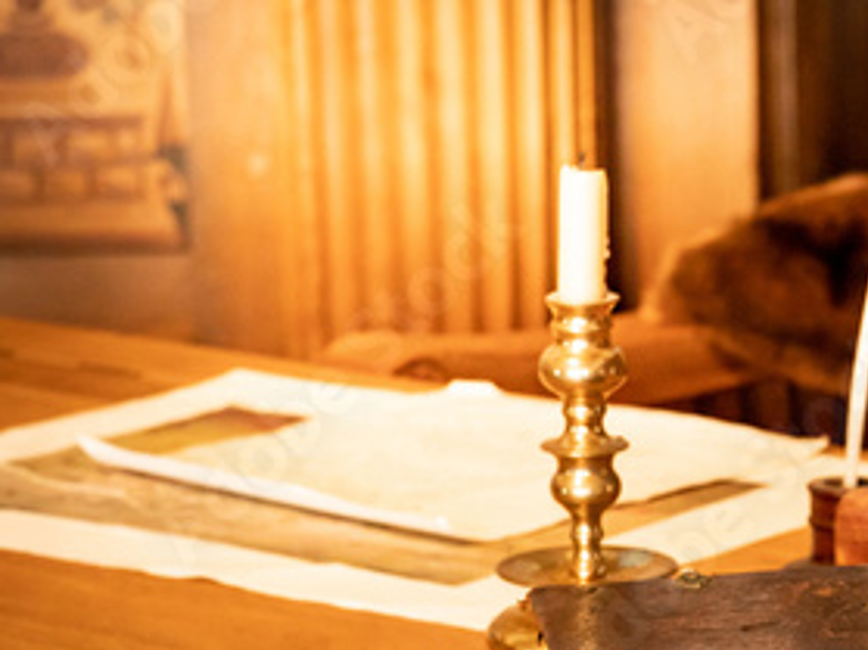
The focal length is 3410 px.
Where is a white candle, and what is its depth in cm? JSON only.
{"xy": [583, 234], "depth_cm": 182.9}
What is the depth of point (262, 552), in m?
2.22
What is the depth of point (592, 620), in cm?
165.8
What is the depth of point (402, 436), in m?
2.50
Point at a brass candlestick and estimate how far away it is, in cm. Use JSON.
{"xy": [580, 499], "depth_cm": 190.1}
